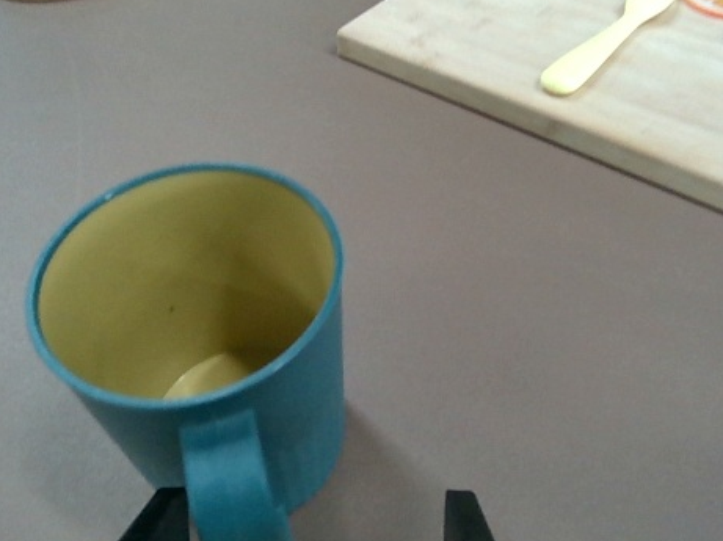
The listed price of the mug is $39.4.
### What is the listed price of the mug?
The listed price of the mug is $39.4.

### What distance is the handle located at (239, 529) from the camera at? A rough figure will do. Tell me briefly.
5 inches or so.

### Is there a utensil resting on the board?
Yes, a utensil is resting on the board.

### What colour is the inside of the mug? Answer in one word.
Yellow

### Looking at this photo, what's the depth of pixel (370, 372)? A rough figure will do. Answer in a sentence.
Its depth is about 10 inches.

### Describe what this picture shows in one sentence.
A blue mug with a yellow interior stands on a grey surface, with a pale board holding a light yellow utensil in the upper right and two dark gripper tips at the bottom edge.

### From where the camera is, is pixel (574, 132) the more distant one compared to pixel (107, 61)? Answer yes or no.
No.

